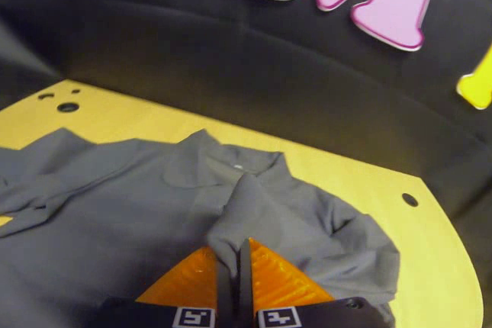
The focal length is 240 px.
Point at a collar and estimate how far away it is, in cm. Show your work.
Location: (198, 159)
Opposite edges: (168, 159), (284, 156)
Span in the image = √((284 - 168)² + (159 - 156)²) = 116 px
Physical span ≈ 21.3 cm
Depth = focal length · physical span / span in the image = 240 · 21.3 / 116 = 44.1 cm
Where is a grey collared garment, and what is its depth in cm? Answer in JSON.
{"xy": [216, 195], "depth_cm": 35.3}
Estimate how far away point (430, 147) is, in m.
0.502
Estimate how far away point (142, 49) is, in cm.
44.1
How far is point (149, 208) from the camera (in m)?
0.312
